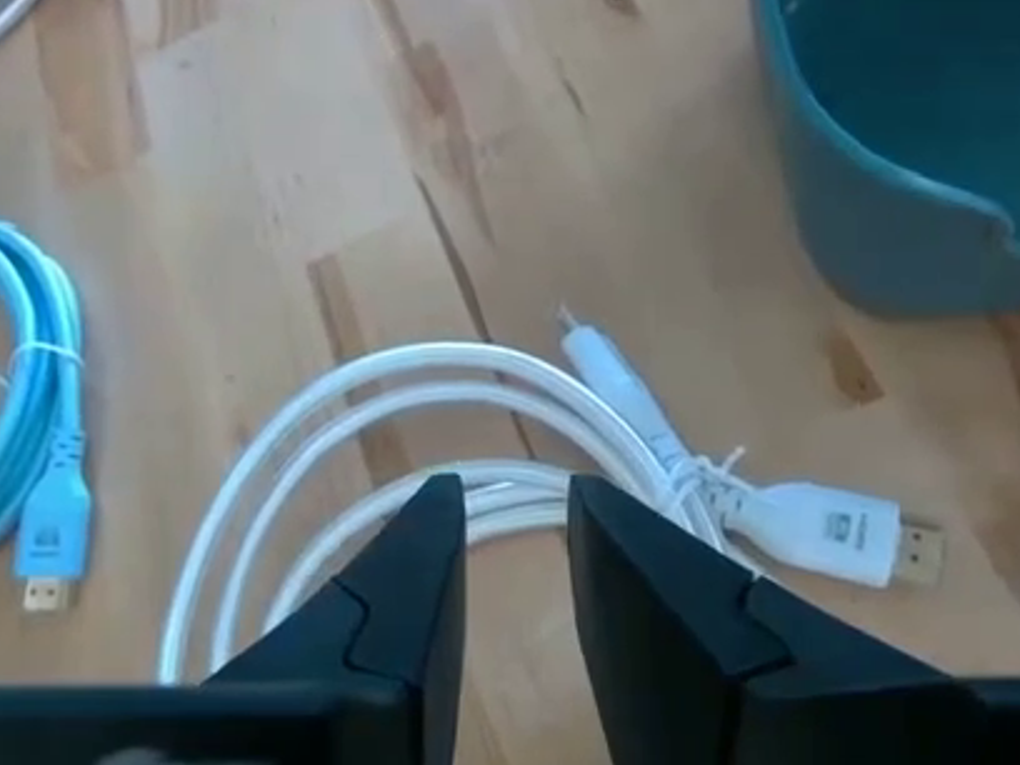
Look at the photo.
<question>If the plug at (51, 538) were slid to the teal bin at (1013, 73), which way would it move in the image, down or up?</question>
<answer>up</answer>
<question>For a robot that picked up the plug, which way would it carry it to reach the teal bin at (1013, 73), left or right in the frame?</question>
<answer>right</answer>
<question>From what you can see, is the plug narrow enough to fit between fingers opened to 1 cm?</question>
<answer>No.</answer>
